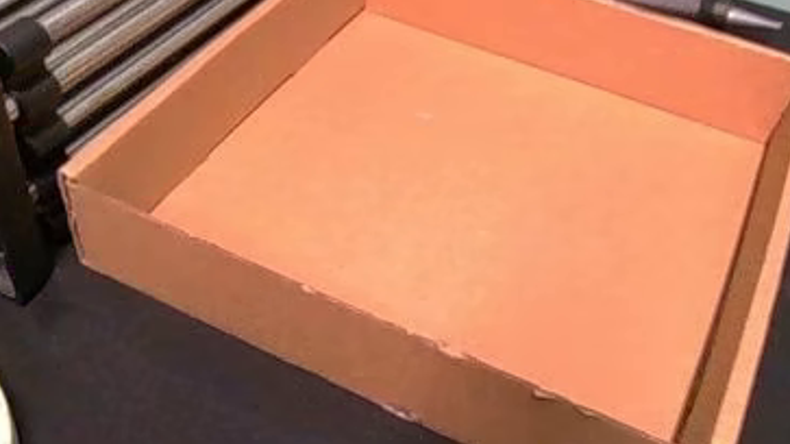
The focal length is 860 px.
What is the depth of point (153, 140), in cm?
28.7
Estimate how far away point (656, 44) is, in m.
0.346
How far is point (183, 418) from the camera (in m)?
0.246
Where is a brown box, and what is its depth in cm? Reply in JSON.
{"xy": [490, 194], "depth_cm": 31.8}
